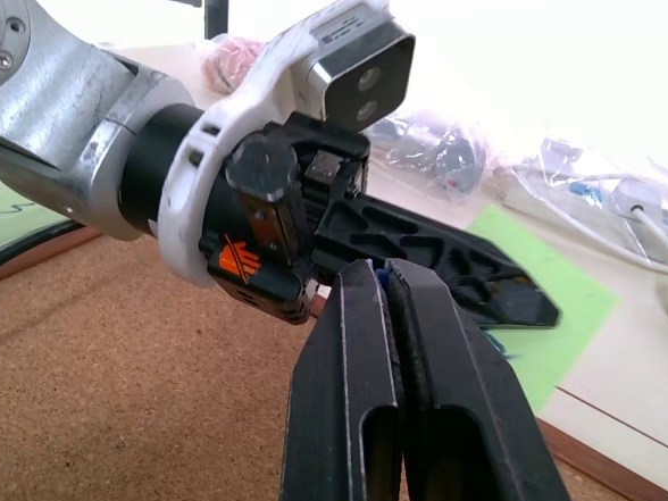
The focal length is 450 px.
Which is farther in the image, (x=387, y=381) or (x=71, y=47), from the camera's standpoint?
(x=71, y=47)

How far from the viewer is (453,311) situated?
7.3cm

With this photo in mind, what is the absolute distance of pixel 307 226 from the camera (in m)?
0.13

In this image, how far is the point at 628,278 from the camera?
40.7cm

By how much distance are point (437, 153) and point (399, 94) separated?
315mm

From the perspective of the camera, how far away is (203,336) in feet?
0.83

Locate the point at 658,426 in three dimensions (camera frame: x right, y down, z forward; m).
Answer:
(0.195, 0.106, 0.269)

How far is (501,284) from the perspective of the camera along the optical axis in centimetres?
13.4

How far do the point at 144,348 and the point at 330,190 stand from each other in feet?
0.52

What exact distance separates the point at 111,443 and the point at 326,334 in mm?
173

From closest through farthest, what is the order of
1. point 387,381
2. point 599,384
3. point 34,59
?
1. point 387,381
2. point 34,59
3. point 599,384

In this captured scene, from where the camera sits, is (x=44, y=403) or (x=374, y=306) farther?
(x=44, y=403)

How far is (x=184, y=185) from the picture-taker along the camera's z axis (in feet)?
0.41

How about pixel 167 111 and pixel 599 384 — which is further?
pixel 599 384

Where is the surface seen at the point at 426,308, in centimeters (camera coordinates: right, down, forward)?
(1.5, 0.9, 7.2)

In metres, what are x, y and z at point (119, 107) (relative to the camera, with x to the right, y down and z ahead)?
(-0.069, -0.046, 0.141)

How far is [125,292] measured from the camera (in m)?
0.27

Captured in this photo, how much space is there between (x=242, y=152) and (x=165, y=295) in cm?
18.9

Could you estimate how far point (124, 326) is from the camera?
0.25 metres

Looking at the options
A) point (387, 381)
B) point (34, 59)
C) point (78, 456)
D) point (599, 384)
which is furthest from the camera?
point (599, 384)

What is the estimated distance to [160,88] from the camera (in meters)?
0.15

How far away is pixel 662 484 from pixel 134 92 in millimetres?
312
